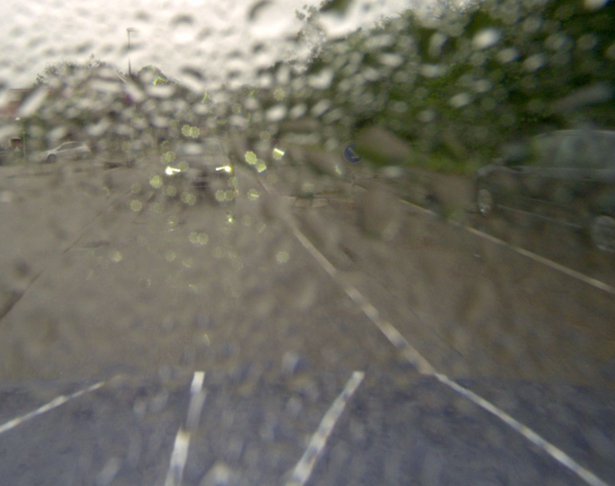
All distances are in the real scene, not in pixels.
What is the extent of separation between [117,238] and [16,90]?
45382 millimetres

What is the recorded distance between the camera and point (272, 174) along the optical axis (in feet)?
55.4

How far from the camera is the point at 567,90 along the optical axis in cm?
1330

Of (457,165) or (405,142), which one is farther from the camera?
(405,142)

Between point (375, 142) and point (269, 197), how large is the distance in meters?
15.1

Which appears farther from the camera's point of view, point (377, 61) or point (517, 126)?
point (377, 61)

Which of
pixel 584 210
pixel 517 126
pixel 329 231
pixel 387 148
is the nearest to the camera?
pixel 584 210

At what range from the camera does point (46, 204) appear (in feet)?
34.4

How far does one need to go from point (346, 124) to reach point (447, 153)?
1321 centimetres

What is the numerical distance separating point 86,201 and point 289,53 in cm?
3732

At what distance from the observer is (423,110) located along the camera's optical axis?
2051 cm

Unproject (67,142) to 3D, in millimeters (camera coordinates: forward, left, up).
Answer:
(32190, 18040, 7141)

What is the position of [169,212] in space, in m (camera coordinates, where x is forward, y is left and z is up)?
(9.87, 2.98, 0.60)

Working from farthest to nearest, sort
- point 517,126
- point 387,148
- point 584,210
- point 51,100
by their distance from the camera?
point 51,100 > point 387,148 > point 517,126 > point 584,210

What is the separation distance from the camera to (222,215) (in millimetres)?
9684

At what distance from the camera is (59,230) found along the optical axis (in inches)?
310

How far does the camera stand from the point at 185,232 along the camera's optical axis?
312 inches

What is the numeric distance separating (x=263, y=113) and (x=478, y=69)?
46023 millimetres

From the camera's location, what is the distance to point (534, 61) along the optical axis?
13944 mm

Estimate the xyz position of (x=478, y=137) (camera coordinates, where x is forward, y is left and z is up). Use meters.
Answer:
(17.01, -5.53, 3.63)

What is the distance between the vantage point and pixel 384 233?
806 cm

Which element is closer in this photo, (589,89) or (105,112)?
(589,89)

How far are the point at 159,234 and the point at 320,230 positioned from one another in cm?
266
